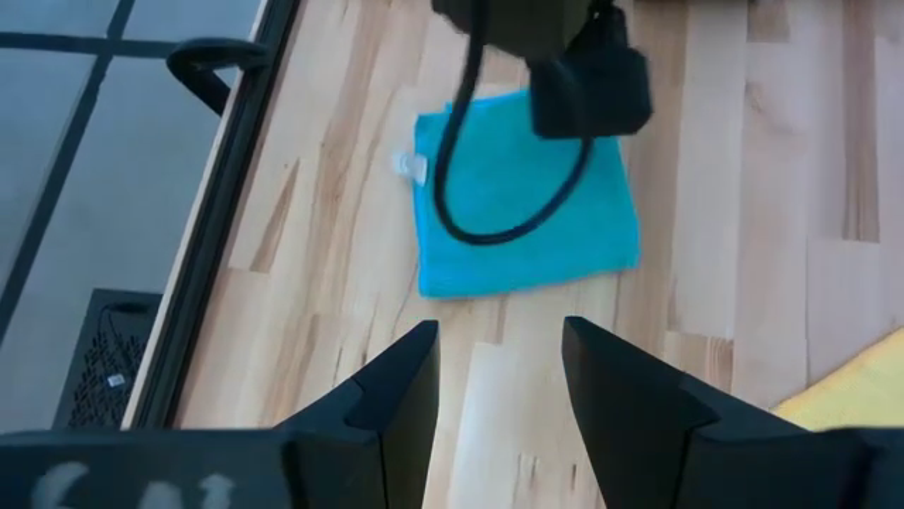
Distance from the claw tips to the yellow towel located at <855, 398> is estimated at 30 cm.
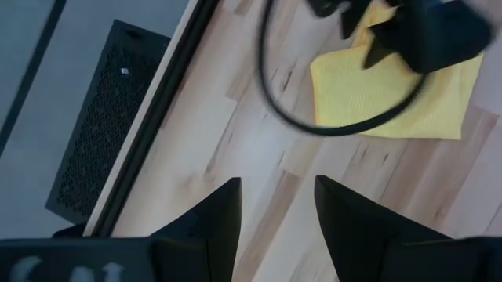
Distance from the claw tips to the yellow towel located at <356, 92> is estimated at 28 cm.
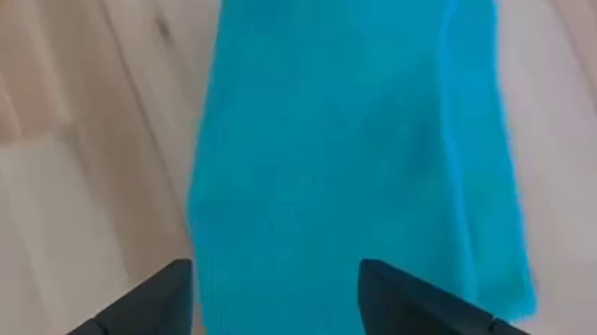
Distance from the claw tips to the cloth located at <354, 165> is estimated at 13 cm.
